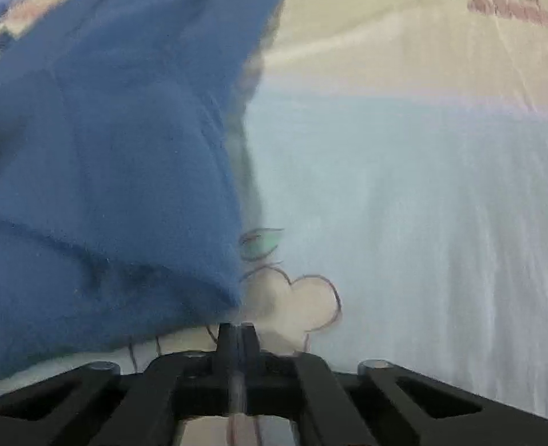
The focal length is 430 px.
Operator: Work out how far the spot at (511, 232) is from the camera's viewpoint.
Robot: The spot at (511, 232) sits about 0.183 meters away.
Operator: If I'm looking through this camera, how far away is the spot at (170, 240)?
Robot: Roughly 0.170 meters from the viewpoint.
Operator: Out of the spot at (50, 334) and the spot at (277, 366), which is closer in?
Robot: The spot at (277, 366), by the look of it.
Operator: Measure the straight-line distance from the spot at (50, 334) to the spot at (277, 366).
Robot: Roughly 0.108 meters.
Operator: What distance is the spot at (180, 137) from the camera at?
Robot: Maybe 0.204 meters.
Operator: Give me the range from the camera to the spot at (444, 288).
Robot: Estimated at 0.167 meters.
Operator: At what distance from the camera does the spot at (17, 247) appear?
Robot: I'd say 0.186 meters.
